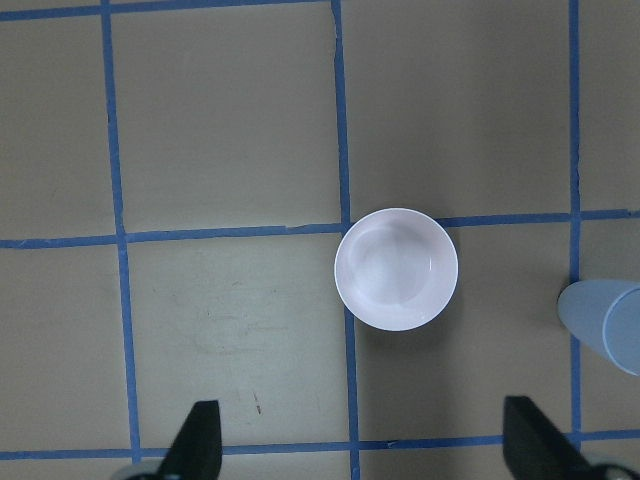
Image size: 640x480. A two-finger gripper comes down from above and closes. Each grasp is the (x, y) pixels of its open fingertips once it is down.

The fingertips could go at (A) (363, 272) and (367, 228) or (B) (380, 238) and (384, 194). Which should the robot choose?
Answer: B

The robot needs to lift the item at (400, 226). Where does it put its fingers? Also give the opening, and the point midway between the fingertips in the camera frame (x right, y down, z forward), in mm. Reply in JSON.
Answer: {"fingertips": [[412, 262], [470, 263]], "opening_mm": 60, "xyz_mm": [120, 24, 475]}

